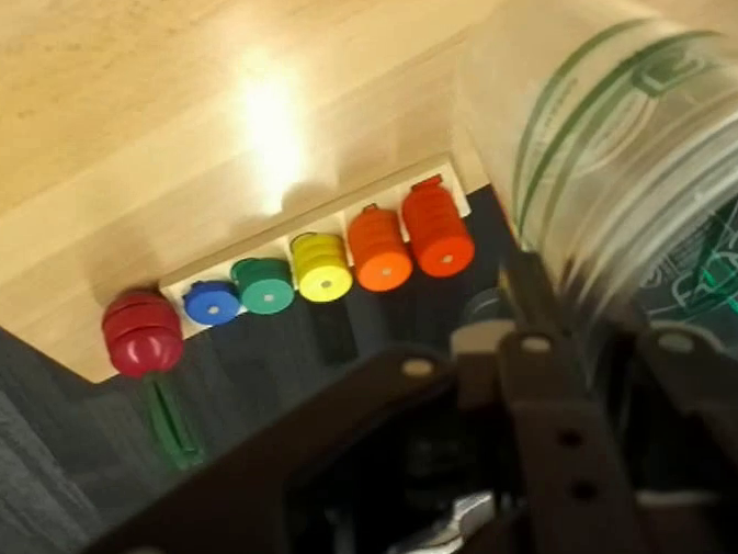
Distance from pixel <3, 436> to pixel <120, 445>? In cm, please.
25.6 cm

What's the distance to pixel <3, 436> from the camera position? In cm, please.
192.0 cm

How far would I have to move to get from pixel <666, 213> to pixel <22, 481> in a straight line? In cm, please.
218.0 cm

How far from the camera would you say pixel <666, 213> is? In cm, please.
13.7 cm

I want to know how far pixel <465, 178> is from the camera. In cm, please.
54.4 cm

